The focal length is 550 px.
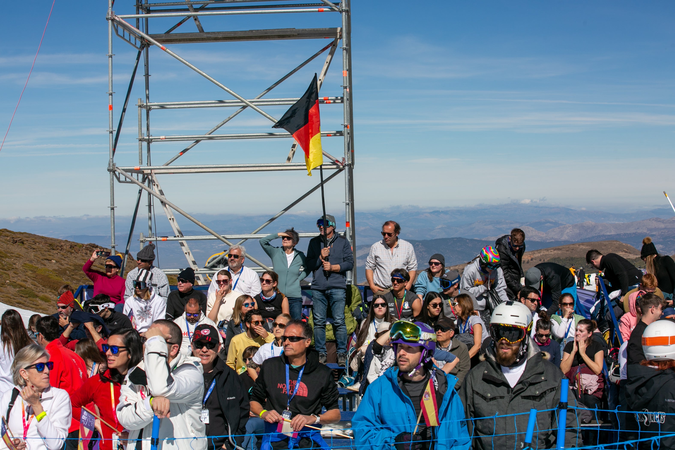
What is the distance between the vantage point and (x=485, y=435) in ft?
11.6

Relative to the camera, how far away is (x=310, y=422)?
13.8 ft

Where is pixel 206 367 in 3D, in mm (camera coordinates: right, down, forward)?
(-1106, 1202, 4609)

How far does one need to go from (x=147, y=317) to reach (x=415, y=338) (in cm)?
525

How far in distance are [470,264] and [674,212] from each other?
9.09 feet

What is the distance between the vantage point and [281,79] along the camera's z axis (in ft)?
35.2

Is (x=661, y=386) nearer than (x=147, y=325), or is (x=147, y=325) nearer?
(x=661, y=386)

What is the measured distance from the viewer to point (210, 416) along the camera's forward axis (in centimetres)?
449

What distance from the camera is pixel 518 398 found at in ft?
11.7

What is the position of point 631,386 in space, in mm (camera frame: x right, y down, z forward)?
(2169, 1191, 4027)

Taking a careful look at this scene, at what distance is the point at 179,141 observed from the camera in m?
10.5

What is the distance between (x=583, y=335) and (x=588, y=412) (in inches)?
33.0

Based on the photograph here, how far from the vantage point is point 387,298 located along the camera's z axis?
24.1ft

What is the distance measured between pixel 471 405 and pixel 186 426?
1990 millimetres

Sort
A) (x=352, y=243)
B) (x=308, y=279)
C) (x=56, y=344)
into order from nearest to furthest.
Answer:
1. (x=56, y=344)
2. (x=352, y=243)
3. (x=308, y=279)

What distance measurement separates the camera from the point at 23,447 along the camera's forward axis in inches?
154

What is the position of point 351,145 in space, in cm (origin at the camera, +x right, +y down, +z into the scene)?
(25, -137, 939)

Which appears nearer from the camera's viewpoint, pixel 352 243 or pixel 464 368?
pixel 464 368

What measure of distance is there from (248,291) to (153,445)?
4422mm

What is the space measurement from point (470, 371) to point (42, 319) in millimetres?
5134

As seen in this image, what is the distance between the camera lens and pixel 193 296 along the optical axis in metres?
7.57

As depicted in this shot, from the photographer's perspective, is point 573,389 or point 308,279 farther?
point 308,279

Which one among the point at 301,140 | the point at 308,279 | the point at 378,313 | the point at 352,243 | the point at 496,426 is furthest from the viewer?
the point at 308,279
